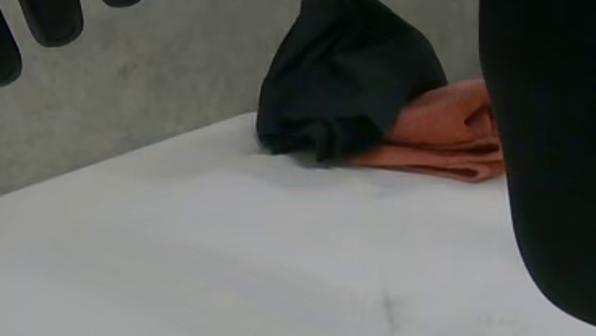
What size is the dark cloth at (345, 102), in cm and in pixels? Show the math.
Physical size: about 19.6 cm
Edge pixels: (321, 160), (385, 9)
Size in the image = sqrt((385 - 321)^2 + (160 - 9)^2) = 164 px
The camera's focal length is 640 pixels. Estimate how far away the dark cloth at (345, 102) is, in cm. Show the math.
Distance = focal length * physical size / size in the image = 640 * 19.6 / 164 = 76.5 cm
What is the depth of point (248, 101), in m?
1.020
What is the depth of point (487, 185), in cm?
61.4
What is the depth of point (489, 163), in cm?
60.9
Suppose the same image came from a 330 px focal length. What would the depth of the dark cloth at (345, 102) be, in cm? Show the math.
Distance = focal length * physical size / size in the image = 330 * 19.6 / 164 = 39.4 cm
